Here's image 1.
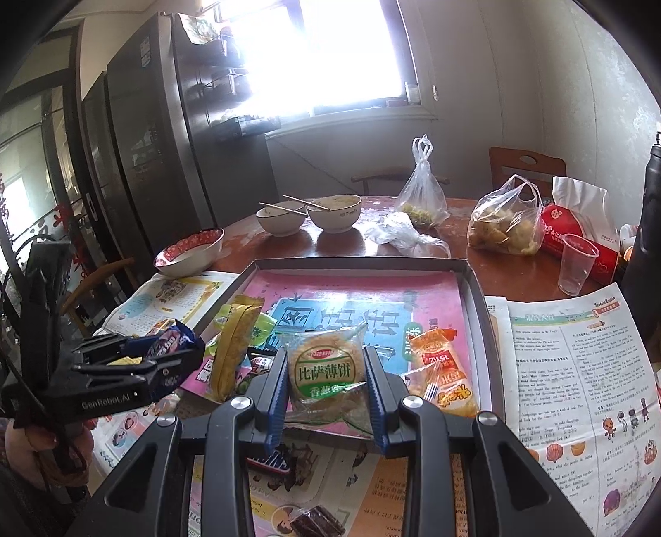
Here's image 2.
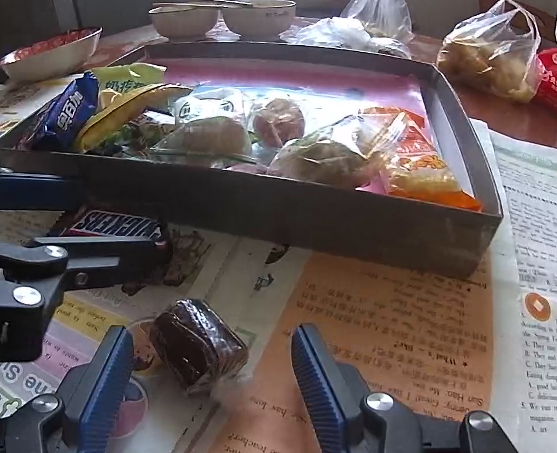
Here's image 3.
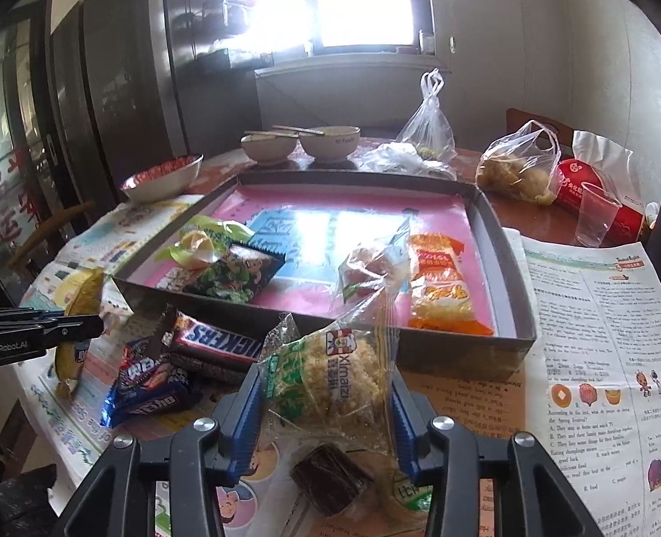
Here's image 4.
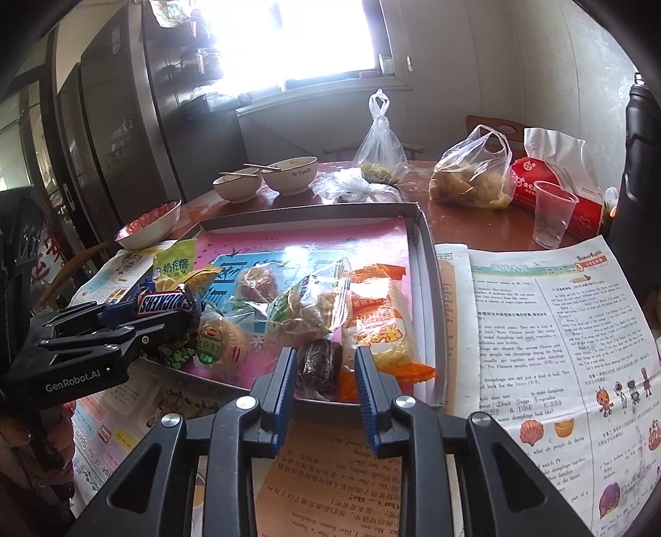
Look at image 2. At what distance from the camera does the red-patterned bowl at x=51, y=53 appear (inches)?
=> 14.5 inches
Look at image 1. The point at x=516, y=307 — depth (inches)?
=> 9.8 inches
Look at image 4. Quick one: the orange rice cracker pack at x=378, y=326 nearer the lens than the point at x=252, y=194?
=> Yep
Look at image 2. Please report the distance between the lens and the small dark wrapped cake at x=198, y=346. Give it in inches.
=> 4.3 inches
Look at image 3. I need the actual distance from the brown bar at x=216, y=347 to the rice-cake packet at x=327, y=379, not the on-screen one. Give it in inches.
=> 3.1 inches
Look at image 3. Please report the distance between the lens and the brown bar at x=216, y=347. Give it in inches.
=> 5.6 inches
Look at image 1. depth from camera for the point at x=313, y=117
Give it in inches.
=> 43.8 inches
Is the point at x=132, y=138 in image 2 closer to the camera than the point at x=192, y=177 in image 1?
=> Yep
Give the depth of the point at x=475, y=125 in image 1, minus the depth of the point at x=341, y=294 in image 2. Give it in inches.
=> 29.2 inches
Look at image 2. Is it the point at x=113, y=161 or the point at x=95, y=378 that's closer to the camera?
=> The point at x=95, y=378
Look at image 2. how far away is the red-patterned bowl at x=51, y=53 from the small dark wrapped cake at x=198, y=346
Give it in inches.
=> 18.2 inches
